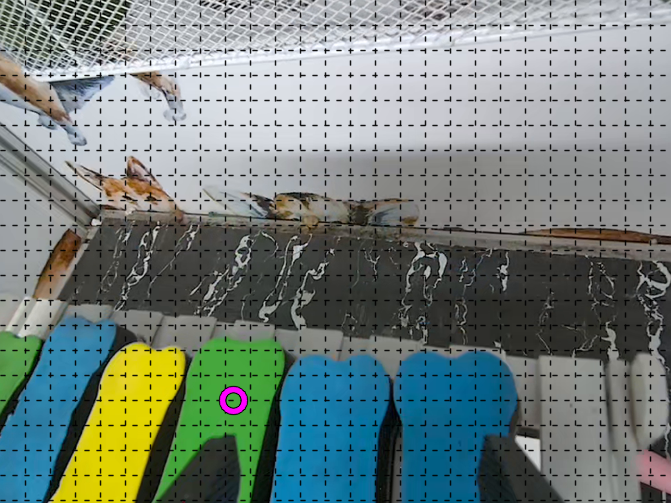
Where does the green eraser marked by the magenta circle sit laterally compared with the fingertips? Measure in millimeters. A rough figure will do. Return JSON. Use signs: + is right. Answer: {"right_mm": -46}
